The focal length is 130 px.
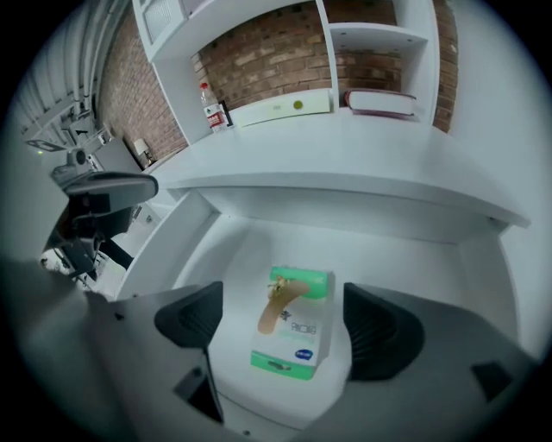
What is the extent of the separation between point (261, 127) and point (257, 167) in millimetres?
262

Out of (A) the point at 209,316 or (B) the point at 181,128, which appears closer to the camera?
(A) the point at 209,316

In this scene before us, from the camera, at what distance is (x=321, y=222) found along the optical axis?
0.198 m

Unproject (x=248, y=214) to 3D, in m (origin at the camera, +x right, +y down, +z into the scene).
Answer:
(-0.061, -0.011, 0.254)

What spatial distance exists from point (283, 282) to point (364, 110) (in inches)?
16.28

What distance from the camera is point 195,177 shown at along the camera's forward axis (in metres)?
0.162

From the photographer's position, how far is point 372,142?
12.4 cm

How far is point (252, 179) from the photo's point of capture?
12.6 cm

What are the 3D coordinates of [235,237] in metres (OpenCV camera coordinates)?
(-0.082, 0.034, 0.238)

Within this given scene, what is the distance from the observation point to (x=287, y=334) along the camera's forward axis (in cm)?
11.3

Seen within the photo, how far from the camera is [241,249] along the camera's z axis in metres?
0.218

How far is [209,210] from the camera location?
0.298 metres

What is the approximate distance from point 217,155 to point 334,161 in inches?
7.88

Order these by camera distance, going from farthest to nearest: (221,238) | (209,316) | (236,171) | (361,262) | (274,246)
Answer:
(221,238) → (274,246) → (361,262) → (236,171) → (209,316)

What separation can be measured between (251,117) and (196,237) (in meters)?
0.413

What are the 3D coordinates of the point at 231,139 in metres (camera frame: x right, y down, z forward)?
(-0.120, -0.203, 0.286)

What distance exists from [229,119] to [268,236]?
76.8cm

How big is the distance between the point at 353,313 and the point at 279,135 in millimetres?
254

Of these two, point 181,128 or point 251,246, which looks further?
point 181,128

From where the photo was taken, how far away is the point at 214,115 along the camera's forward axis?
41.6cm

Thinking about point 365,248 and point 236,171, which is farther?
point 365,248

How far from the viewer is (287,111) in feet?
1.058

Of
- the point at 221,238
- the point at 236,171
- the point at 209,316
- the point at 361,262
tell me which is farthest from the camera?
the point at 221,238
